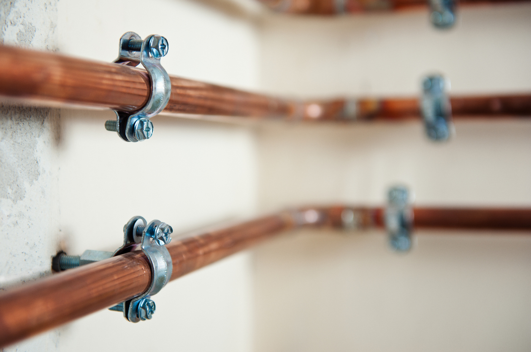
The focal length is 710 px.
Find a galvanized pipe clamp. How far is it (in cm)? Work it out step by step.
Pixel: (150, 248)
Edge pixels: (54, 270), (171, 256)
Span in the image = sqrt((171 - 54)^2 + (270 - 256)^2) = 118 px
Actual span: about 5.5 cm
Distance from the camera = focal length * actual span / span in the image = 710 * 5.5 / 118 = 33.1 cm
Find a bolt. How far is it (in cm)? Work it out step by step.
Pixel: (153, 44)
Edge pixels: (121, 45), (168, 47)
Span in the image = sqrt((168 - 121)^2 + (47 - 45)^2) = 47 px
Actual span: about 2.1 cm
Distance from the camera = focal length * actual span / span in the image = 710 * 2.1 / 47 = 31.7 cm
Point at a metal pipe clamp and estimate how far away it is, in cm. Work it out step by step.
Pixel: (157, 82)
Edge pixels: (136, 141), (148, 36)
Span in the image = sqrt((148 - 136)^2 + (141 - 36)^2) = 106 px
Actual span: about 4.8 cm
Distance from the camera = focal length * actual span / span in the image = 710 * 4.8 / 106 = 32.2 cm
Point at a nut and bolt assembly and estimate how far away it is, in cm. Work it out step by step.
Pixel: (140, 309)
Edge pixels: (109, 308), (154, 309)
Span in the image = sqrt((154 - 109)^2 + (309 - 308)^2) = 45 px
Actual span: about 2.1 cm
Distance from the camera = focal length * actual span / span in the image = 710 * 2.1 / 45 = 33.1 cm
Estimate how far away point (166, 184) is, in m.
0.42
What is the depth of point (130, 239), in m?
0.33
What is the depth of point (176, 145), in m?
0.43
